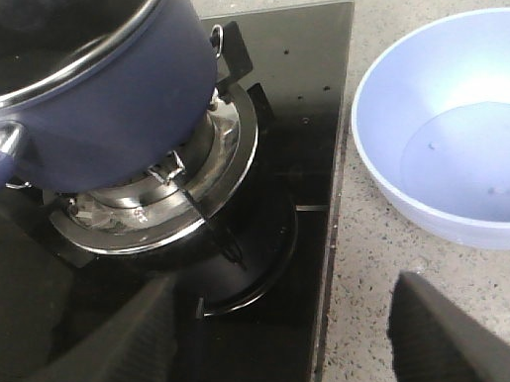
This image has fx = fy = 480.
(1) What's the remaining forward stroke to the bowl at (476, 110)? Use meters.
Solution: I'd say 0.229 m.
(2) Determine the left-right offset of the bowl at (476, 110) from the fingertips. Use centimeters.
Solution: Roughly 13.4 cm to the right.
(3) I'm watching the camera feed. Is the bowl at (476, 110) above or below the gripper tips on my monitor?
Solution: The bowl at (476, 110) appears above the gripper tips in the picture.
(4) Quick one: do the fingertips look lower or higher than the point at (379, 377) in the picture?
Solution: The fingertips are higher in the picture.
